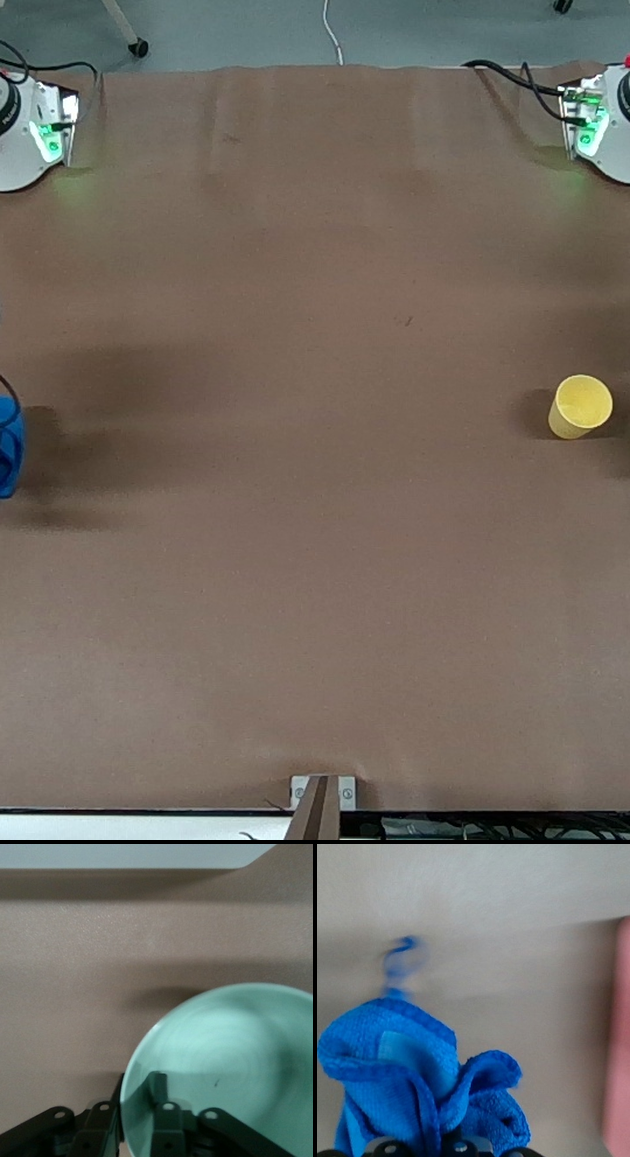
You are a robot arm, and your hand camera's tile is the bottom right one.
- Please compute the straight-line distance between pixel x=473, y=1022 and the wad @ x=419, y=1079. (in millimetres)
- 149 mm
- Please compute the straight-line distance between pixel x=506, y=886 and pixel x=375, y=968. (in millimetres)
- 113 mm
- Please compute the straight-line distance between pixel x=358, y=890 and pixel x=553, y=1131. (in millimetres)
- 261 mm
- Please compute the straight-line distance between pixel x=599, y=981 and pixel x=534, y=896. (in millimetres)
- 89 mm
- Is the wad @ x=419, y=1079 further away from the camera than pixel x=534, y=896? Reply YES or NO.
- NO
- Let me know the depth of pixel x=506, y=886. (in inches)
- 9.7 in
